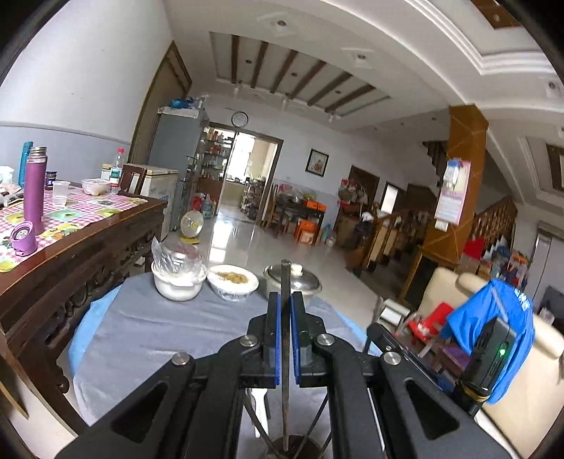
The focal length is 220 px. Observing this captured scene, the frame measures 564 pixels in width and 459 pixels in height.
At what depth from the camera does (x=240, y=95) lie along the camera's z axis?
12.257ft

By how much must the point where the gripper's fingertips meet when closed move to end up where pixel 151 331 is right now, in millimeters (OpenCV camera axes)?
(-315, 181, 294)

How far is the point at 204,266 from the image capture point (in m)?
0.647

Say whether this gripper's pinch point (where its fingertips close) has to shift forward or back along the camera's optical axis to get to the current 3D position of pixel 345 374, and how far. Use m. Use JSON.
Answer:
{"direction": "back", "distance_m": 0.070}

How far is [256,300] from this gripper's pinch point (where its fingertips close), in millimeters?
635

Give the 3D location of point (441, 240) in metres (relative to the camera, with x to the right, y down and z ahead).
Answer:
(1.688, -0.015, 1.818)

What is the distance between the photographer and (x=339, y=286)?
272.2 cm

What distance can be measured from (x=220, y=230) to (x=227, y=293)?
125.21 inches

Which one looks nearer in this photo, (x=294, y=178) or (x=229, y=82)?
(x=229, y=82)

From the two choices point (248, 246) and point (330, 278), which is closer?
point (330, 278)

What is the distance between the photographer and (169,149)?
2.498 metres

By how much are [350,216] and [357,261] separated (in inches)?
80.34

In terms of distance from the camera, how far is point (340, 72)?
223.2 centimetres

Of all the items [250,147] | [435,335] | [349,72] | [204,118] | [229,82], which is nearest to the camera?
[435,335]

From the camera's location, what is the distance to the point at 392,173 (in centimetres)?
523.3

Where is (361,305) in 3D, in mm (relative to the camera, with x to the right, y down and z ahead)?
(917, 725, 2296)

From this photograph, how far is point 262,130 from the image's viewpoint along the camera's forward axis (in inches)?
170.95

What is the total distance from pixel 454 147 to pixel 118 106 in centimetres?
351.9

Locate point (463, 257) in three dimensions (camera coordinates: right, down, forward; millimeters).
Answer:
(2440, 199, 2139)

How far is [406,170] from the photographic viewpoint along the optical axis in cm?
513.3

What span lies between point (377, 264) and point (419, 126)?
9.016 ft

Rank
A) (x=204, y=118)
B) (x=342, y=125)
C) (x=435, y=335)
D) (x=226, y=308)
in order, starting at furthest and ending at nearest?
(x=342, y=125) → (x=204, y=118) → (x=435, y=335) → (x=226, y=308)

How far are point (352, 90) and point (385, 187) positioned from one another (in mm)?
3337

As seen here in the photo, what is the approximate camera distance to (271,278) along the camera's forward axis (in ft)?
2.374

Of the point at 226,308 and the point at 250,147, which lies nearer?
the point at 226,308

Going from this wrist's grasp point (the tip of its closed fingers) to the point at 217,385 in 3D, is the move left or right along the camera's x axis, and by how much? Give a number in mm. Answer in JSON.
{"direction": "left", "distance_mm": 20}

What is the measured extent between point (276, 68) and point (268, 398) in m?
3.677
